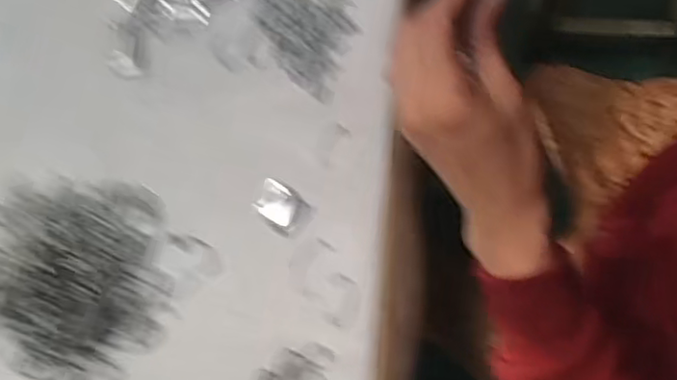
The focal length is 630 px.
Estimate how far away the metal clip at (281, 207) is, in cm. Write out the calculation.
Edges: (261, 187), (303, 223)
Physical span ≈ 4.3 cm
Apparent span = √((303 − 261)² + (223 − 187)²) = 55 px
Depth = focal length × physical span ÷ apparent span = 630 × 4.3 ÷ 55 = 49.3 cm
